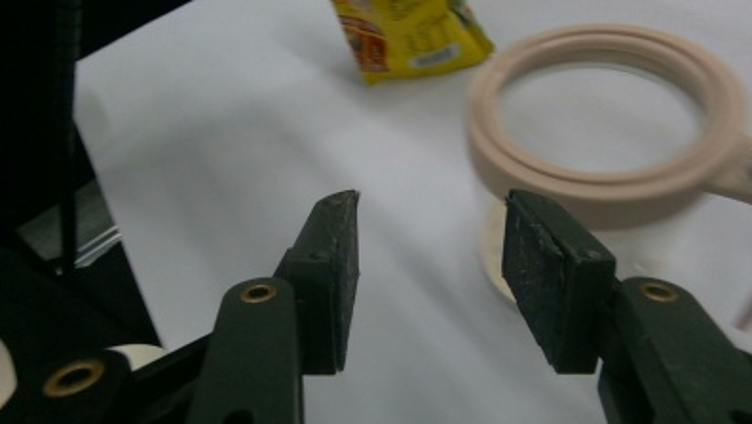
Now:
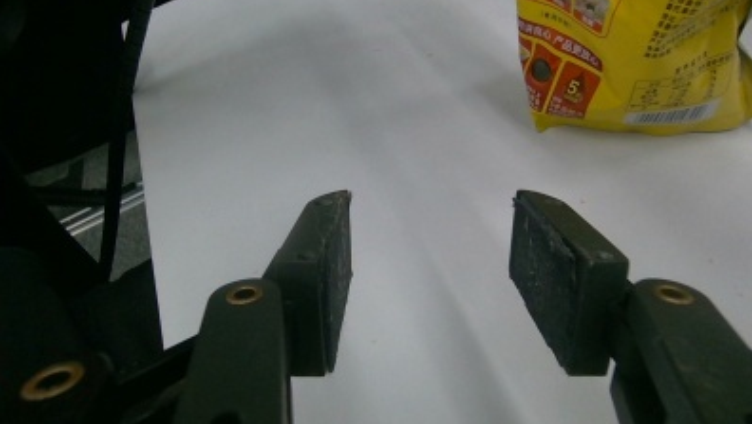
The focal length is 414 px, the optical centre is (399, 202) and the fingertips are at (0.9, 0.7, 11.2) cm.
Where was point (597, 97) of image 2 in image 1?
[389, 54]
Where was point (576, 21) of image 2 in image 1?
[360, 9]
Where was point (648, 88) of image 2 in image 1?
[408, 40]
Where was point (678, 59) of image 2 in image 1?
[415, 20]
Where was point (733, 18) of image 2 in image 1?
out of view
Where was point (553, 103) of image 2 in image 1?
[369, 64]
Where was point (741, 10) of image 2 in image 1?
out of view
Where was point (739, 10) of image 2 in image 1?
out of view
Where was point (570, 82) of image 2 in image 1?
[372, 47]
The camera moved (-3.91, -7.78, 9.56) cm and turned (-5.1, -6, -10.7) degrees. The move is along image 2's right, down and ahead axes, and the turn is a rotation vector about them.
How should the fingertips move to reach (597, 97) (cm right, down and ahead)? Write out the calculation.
Match in image 1: (389, 54)
Lens distortion: small
Without the rotation = (389, 54) rotated by (5.1, 6, 10.7) degrees = (465, 15)
Shift in x = 465 − 597 = -132 px
Pixels from centre = 465 − 399 = 66 px
Depth = (focal length × move right − pixels from centre × move ahead) ÷ shift = (414 × (-3.91) − 66 × 9.56) ÷ (-132) = (-1618.74 − 630.96) ÷ (-132) = -2249.7 ÷ (-132) = 17.0 cm
Right of the camera = (x − centre x) × depth ÷ focal length = (597 − 399) × 17.0 ÷ 414 = 8.1 cm
Down from the camera = (y − centre y) × depth ÷ focal length = (97 − 202) × 17.0 ÷ 414 = -4.3 cm
Offset = (right, down, depth) − fingertips = (8.1, -4.3, 17.0) − (0.9, 0.7, 11.2) = (7.2, -5.0, 5.8) cm
Between the fingers? no
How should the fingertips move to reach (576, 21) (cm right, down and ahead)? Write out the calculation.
Match in image 1: (360, 9)
Lens distortion: small
Without the rotation = (360, 9) rotated by (5.1, 6, 10.7) degrees = (444, -38)
Shift in x = 444 − 576 = -132 px
Pixels from centre = 444 − 399 = 45 px
Depth = (focal length × move right − pixels from centre × move ahead) ÷ shift = (414 × (-3.91) − 45 × 9.56) ÷ (-132) = (-1618.74 − 430.2) ÷ (-132) = -2048.94 ÷ (-132) = 15.5 cm
Right of the camera = (x − centre x) × depth ÷ focal length = (576 − 399) × 15.5 ÷ 414 = 6.6 cm
Down from the camera = (y − centre y) × depth ÷ focal length = (21 − 202) × 15.5 ÷ 414 = -6.8 cm
Offset = (right, down, depth) − fingertips = (6.6, -6.8, 15.5) − (0.9, 0.7, 11.2) = (5.7, -7.5, 4.3) cm
Between the fingers? no
